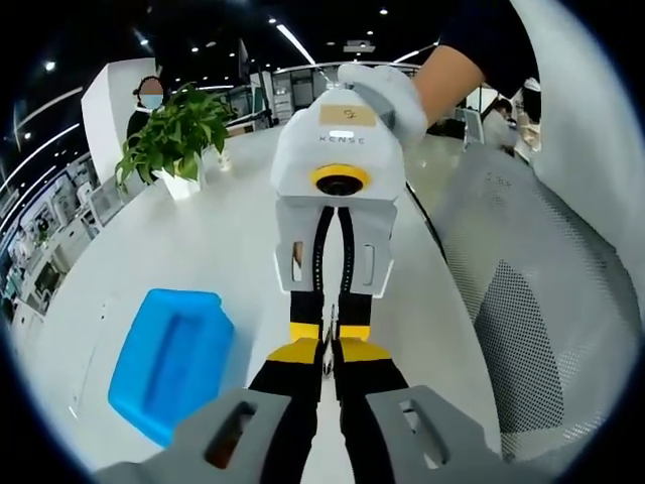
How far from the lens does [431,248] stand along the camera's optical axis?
0.282 metres

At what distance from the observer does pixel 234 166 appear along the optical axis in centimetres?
72.9

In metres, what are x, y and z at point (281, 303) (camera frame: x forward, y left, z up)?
(0.240, 0.053, -0.070)

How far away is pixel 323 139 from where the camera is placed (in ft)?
0.262

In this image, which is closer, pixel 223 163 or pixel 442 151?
pixel 223 163

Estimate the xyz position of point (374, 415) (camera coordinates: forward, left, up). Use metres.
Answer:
(0.044, -0.013, -0.048)

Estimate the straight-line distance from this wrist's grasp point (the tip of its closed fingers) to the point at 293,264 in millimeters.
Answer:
58

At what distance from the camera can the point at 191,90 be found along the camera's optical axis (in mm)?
394

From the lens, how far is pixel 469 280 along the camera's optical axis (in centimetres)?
24.4

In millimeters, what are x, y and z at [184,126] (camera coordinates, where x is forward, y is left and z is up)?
(385, 355, 292)

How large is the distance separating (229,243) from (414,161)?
10.829ft

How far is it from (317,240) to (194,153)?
1.698 ft

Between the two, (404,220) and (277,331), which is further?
(404,220)

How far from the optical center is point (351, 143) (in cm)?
8.0

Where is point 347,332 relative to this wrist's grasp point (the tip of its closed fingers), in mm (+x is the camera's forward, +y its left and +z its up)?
(17, -10, 0)

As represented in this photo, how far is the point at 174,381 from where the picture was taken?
153 millimetres

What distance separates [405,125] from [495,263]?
23.1 cm

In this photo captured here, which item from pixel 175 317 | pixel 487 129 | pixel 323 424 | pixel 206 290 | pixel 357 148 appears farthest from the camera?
pixel 487 129

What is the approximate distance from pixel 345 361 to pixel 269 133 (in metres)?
1.491

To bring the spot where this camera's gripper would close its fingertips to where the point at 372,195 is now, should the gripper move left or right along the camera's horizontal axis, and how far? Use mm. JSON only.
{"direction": "right", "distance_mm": 21}

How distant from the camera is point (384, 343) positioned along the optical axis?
0.188 m

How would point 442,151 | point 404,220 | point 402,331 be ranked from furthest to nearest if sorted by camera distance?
point 442,151, point 404,220, point 402,331

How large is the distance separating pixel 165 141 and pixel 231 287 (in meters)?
0.445

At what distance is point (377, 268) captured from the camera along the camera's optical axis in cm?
13.9

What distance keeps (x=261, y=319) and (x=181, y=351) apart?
0.371ft

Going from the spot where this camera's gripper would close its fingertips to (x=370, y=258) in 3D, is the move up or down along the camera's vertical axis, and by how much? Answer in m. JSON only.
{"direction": "up", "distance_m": 0.048}

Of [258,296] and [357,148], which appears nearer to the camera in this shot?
[357,148]
